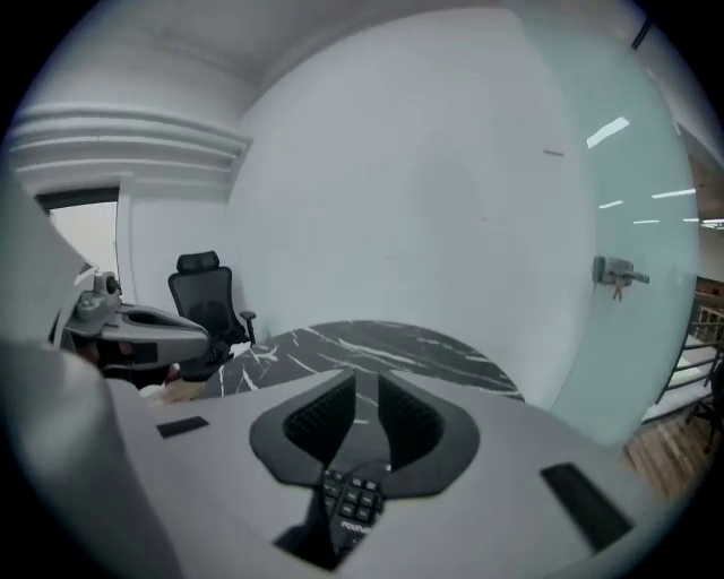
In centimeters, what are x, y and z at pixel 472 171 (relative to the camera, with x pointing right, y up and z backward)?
(38.7, 42.4, -49.1)

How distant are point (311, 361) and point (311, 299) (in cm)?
52.8

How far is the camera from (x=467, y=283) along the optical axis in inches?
22.62

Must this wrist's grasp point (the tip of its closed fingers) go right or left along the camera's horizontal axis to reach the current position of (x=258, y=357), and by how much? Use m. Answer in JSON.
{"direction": "left", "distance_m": 0.329}

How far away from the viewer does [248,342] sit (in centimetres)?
102.1

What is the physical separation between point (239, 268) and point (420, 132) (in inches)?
66.79

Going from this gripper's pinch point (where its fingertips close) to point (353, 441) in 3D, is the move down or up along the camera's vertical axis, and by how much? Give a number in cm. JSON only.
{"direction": "down", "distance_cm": 21.4}

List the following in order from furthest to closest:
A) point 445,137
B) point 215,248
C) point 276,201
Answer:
point 215,248 > point 276,201 > point 445,137

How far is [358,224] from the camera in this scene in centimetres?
74.6

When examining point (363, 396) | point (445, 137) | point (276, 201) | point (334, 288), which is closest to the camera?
point (363, 396)

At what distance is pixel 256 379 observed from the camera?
0.37 meters

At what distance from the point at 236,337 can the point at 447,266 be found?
142.6 centimetres

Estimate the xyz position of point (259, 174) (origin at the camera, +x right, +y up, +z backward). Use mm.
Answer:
(-805, 862, -1041)

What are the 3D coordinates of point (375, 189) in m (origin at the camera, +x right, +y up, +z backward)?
(0.041, 0.424, -0.678)

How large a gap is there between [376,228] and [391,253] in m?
0.13

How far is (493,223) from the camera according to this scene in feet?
1.63

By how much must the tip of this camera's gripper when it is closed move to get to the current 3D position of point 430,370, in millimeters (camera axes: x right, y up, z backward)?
(183, -172, -317)

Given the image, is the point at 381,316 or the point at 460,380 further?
the point at 381,316

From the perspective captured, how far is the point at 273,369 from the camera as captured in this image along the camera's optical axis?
42.2 cm

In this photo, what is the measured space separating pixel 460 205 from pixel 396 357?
0.57 m

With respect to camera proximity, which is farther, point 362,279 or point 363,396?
point 362,279

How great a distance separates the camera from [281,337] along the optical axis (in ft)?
1.98

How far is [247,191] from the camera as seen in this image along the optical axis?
115.4cm

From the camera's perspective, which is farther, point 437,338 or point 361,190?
point 361,190

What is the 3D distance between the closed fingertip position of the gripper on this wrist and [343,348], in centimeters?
46.4

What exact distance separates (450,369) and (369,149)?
904mm

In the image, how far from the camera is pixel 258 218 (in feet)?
3.64
